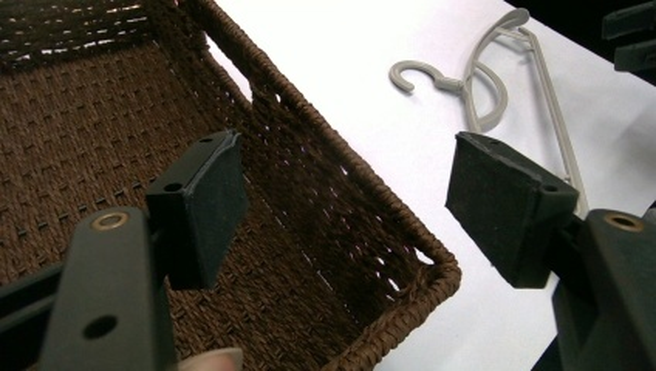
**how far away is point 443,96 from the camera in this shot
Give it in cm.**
38.4 centimeters.

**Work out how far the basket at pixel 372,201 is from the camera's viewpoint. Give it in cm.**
14.8 centimeters.

